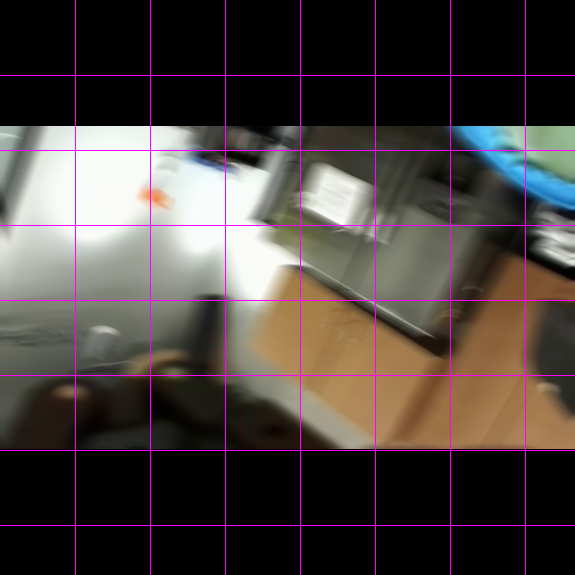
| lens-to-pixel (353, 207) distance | 2.57 meters |
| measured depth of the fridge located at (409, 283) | 2.43 meters |
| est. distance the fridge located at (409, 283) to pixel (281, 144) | 2.30 meters |
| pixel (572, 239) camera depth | 2.46 meters |
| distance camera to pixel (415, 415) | 2.68 meters |
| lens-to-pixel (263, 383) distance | 4.45 meters |
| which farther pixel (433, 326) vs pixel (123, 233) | pixel (123, 233) |
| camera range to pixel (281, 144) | 4.36 meters |
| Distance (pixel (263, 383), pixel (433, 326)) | 2.30 meters |
